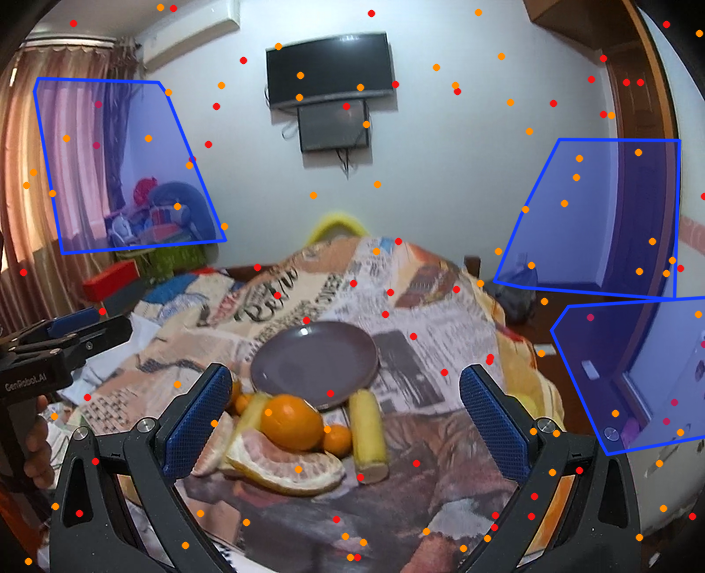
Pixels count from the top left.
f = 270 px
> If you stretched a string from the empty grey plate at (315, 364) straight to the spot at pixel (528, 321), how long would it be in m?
Best guess: 1.52 m.
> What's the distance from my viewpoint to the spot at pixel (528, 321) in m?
Around 1.38 m.
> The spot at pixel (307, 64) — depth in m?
Approximately 1.15 m.
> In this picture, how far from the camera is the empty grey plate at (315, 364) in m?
Somewhere near 0.41 m.
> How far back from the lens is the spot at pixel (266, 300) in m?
The camera is 0.66 m from the spot at pixel (266, 300).
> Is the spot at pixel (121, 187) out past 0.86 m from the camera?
yes
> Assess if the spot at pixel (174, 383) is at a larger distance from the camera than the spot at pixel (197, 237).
no
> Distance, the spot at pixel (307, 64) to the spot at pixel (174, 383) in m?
Roughly 1.66 m.
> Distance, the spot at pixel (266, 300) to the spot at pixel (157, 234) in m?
Just about 1.26 m.
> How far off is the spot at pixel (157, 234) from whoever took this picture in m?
Roughly 1.37 m from the viewpoint.
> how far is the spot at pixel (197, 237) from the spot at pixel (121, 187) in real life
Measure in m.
Best guess: 0.91 m.
